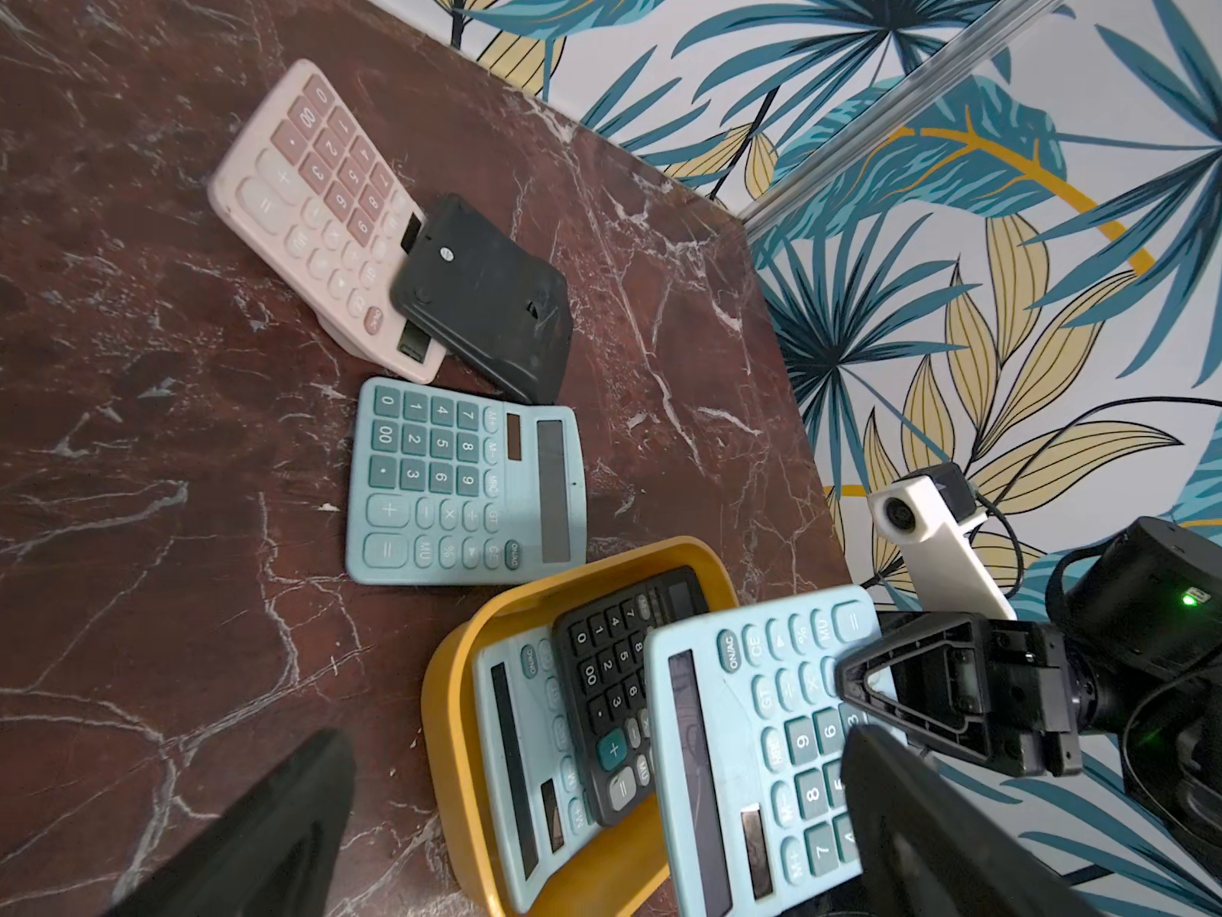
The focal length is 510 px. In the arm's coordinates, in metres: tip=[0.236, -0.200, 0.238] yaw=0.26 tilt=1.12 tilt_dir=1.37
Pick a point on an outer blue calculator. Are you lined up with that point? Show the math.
Outer blue calculator: pixel (753, 724)
Spot straight below the gripper: (279, 739)
Gap right in the image ≈ 0.156 m
Gap up in the image ≈ 0.005 m
Image right, in the arm's axes = (cos(yaw), sin(yaw)) = (cos(0.26), sin(0.26)) = (0.966, 0.257)
Image up, in the arm's axes = (-sin(yaw), cos(yaw)) = (-0.257, 0.966)
Move = gap right × image right + gap up × image up = 0.156 × (0.966, 0.257) + 0.005 × (-0.257, 0.966) = (0.149, 0.045) m
Target = tip + move = (0.236, -0.200) + (0.149, 0.045) = (0.385, -0.155) m
Length of the move = √(0.149² + 0.045²) = 0.156 m
Lined up (within 0.02 m)? 0.156 ≥ 0.02, so no
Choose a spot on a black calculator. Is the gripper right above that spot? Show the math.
Black calculator: pixel (600, 635)
Spot straight below the gripper: (279, 739)
Gap right in the image ≈ 0.161 m
Gap up in the image ≈ 0.054 m
Image right, in the arm's axes = (cos(yaw), sin(yaw)) = (cos(0.26), sin(0.26)) = (0.966, 0.257)
Image up, in the arm's axes = (-sin(yaw), cos(yaw)) = (-0.257, 0.966)
Move = gap right × image right + gap up × image up = 0.161 × (0.966, 0.257) + 0.054 × (-0.257, 0.966) = (0.142, 0.094) m
Target = tip + move = (0.236, -0.200) + (0.142, 0.094) = (0.378, -0.106) m
Length of the move = √(0.142² + 0.094²) = 0.170 m
Lined up (within 0.02 m)? 0.170 ≥ 0.02, so no
